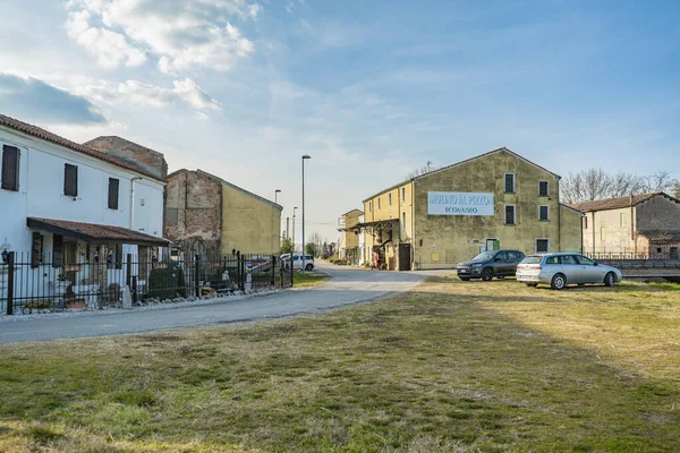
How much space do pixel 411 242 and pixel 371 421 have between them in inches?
1611

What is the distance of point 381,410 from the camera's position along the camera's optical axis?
492cm

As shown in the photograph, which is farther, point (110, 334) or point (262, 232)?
point (262, 232)

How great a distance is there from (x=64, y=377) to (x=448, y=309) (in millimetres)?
10170

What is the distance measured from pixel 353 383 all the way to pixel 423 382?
0.80 meters

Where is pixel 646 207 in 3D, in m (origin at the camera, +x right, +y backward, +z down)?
(29.75, -51.91, -1.81)

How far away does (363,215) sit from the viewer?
67125mm

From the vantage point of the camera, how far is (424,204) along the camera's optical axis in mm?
45031

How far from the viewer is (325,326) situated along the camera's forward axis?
1085 cm

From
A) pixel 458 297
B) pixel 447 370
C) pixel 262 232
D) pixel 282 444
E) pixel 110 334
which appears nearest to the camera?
pixel 282 444

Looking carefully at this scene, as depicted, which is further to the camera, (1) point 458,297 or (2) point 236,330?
(1) point 458,297

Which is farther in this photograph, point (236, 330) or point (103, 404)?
point (236, 330)

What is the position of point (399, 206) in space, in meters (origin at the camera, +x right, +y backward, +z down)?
(5.48, -49.22, -1.83)

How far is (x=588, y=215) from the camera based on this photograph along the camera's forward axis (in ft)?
196

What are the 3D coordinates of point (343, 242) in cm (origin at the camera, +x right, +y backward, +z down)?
(56, -7581, 233)

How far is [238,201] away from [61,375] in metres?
35.5

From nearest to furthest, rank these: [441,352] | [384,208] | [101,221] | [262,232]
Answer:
1. [441,352]
2. [101,221]
3. [262,232]
4. [384,208]

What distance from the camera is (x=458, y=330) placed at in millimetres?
10383

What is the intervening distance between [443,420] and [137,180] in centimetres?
2723

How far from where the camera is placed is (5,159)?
17.7 metres

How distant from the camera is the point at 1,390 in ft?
18.2

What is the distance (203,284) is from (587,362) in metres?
15.1

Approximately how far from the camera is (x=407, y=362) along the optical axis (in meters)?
7.15
